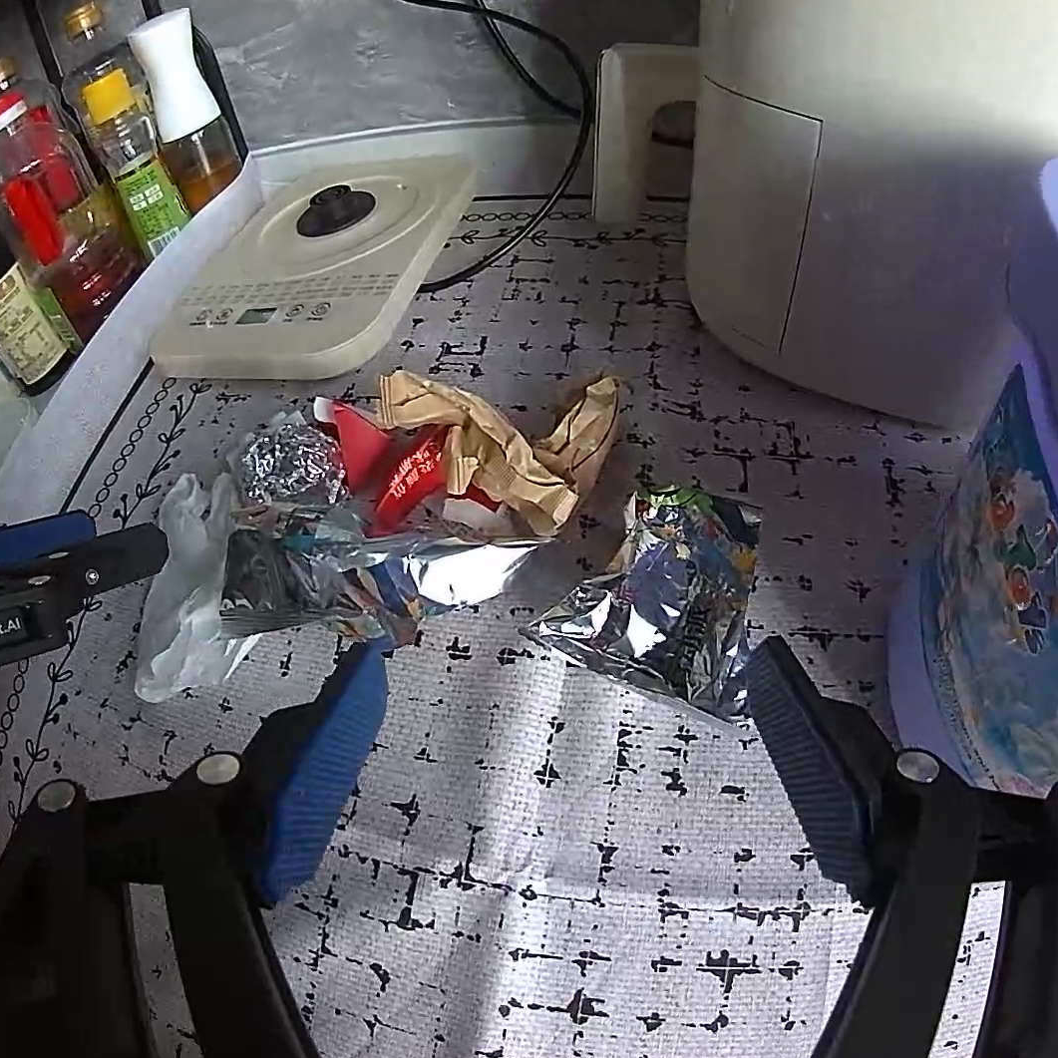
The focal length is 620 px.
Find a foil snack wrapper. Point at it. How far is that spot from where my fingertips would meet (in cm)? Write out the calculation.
Where the fingertips would meet: pixel (569, 653), depth ≈ 12.9 cm
Foil snack wrapper: pixel (661, 621), depth ≈ 18.9 cm
Forward = object depth - fingertip depth = 18.9 - 12.9 = 6.0 cm
Right of the fingertips ≈ 3.0 cm
Down from the fingertips ≈ 0.7 cm
Distance = √(forward² + right² + down²) = √(6.0² + 3.0² + 0.7²) = 6.7 cm
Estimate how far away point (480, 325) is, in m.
0.319
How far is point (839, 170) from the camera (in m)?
0.178
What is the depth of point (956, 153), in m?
0.151
